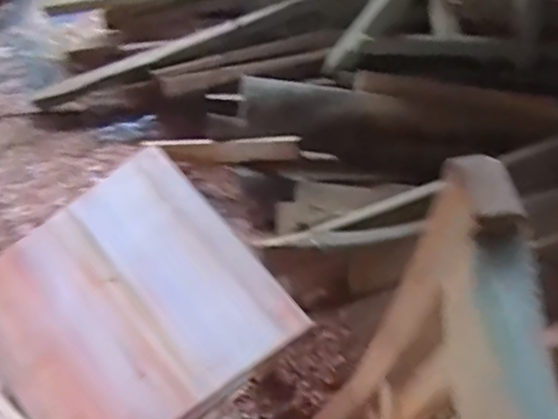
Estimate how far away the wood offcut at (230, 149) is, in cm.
152.1
